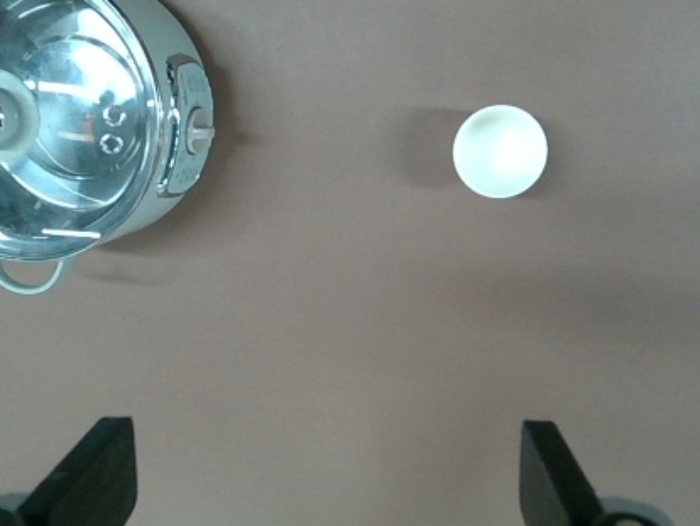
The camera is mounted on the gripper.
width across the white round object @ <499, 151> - 7.9 cm
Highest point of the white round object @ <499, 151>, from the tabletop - 7.5 cm
